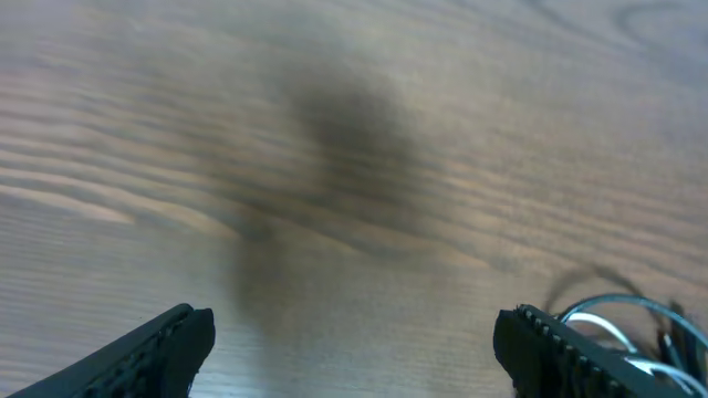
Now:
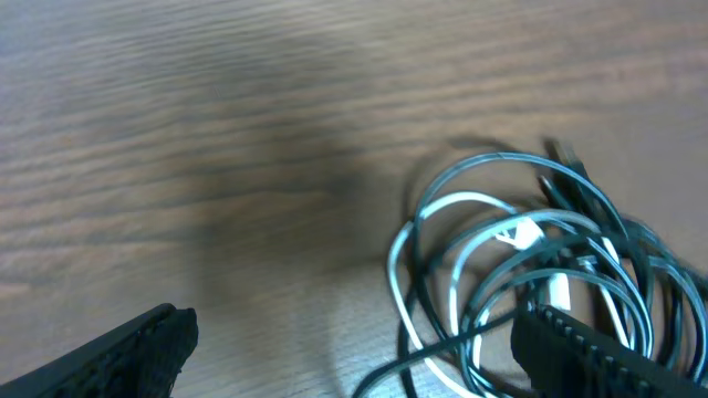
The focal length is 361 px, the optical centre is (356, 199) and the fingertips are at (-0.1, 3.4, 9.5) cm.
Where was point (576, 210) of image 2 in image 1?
[690, 375]
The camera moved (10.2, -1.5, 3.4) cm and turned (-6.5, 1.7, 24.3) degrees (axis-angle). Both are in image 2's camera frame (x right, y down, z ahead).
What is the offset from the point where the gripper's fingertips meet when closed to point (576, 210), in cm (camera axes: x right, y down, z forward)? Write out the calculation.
In image 1: (690, 375)
Lens distortion: small
Without the rotation = (690, 375) rotated by (6.5, -1.7, -24.3) degrees = (695, 184)
Shift in x = 695 − 576 = 119 px
Pixels from centre = 695 − 356 = 339 px
Depth = (focal length × move right − pixels from centre × move ahead) ÷ shift = (361 × 10.2 − 339 × 3.4) ÷ 119 = (3682.2 − 1152.6) ÷ 119 = 2529.6 ÷ 119 = 21.3 cm
Right of the camera ≈ 13.2 cm
Down from the camera ≈ 0.7 cm
From the fingertips = (right, down, depth) − fingertips = (13.2, 0.7, 21.3) − (-0.1, 3.4, 9.5) = (13.3, -2.7, 11.8) cm
Is that point where the fingertips would close? no
